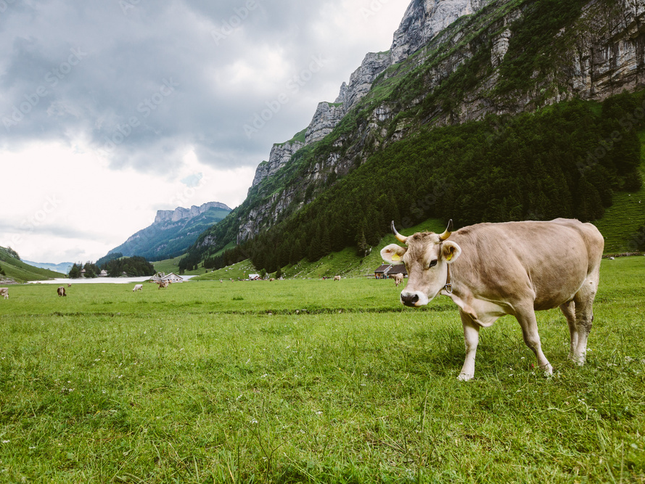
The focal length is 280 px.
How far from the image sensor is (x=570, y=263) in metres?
5.54

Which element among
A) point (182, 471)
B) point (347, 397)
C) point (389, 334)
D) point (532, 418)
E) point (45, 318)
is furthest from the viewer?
point (45, 318)

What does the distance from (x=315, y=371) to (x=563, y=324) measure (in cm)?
890

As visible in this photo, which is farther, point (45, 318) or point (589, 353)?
point (45, 318)

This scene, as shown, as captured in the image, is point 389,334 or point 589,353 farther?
point 389,334

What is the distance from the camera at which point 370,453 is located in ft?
9.65

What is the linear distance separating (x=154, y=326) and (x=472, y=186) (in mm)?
83413

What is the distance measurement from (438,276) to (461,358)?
7.26ft

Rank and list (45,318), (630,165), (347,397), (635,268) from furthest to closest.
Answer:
(630,165)
(635,268)
(45,318)
(347,397)

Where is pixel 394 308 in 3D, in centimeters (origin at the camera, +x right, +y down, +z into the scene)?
(458, 426, 1792)

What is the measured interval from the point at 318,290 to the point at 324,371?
25466mm

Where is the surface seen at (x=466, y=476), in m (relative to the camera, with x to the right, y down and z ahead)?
(1.29, 2.10, 2.51)

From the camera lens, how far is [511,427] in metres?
3.34

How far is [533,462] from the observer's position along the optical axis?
2659 mm

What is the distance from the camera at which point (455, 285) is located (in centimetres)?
541

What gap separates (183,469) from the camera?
115 inches

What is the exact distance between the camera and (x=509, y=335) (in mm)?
8127

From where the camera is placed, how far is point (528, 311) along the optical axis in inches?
195

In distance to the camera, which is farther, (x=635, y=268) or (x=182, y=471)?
(x=635, y=268)

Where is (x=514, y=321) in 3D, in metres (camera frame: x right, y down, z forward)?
(7.82, 3.25, 11.44)

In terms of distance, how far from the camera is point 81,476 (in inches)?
120

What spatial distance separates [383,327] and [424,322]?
1815mm

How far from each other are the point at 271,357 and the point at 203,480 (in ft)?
14.5
